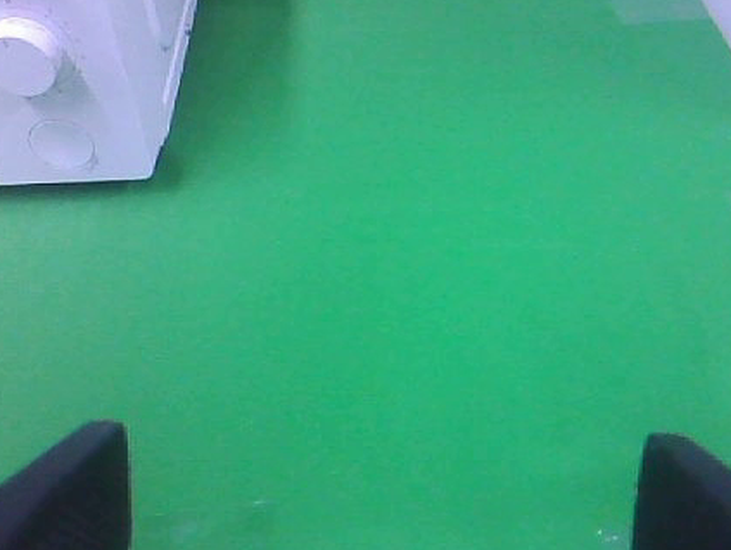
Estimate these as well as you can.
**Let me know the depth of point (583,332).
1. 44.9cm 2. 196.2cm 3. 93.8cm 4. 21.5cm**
1.

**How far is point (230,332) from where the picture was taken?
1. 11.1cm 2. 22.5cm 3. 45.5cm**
3.

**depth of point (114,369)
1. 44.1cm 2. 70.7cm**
1.

